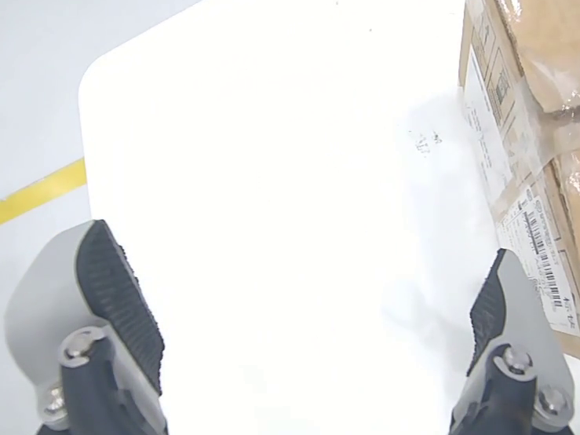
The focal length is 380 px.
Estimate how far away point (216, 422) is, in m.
0.387
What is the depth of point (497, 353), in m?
0.082
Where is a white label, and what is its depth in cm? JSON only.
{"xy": [524, 228], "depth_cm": 23.0}
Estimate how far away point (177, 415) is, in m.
0.401
